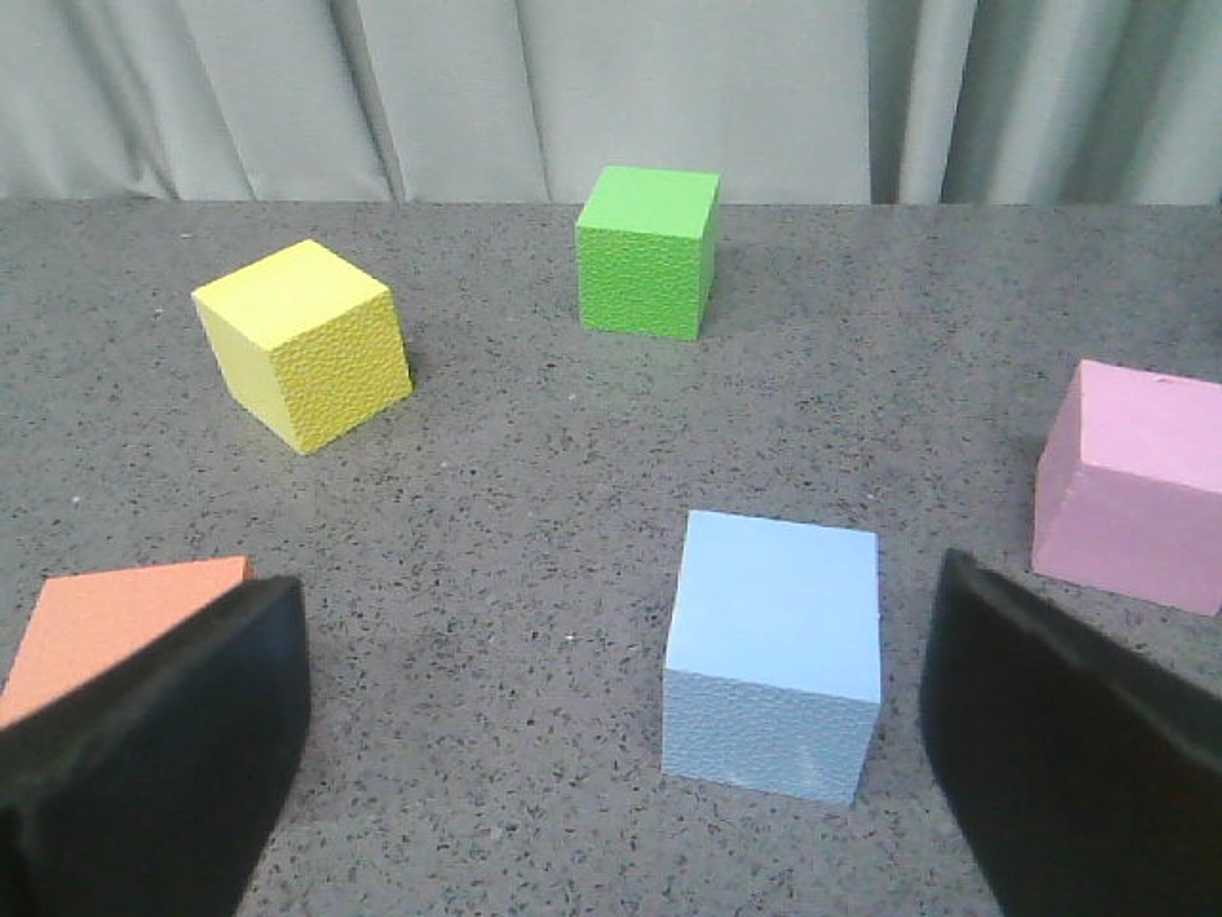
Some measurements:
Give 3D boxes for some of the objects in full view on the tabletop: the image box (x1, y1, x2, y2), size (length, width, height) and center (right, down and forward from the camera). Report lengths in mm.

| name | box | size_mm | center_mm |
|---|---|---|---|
| light blue cube | [663, 510, 880, 804] | [61, 59, 60] | [50, 64, 302] |

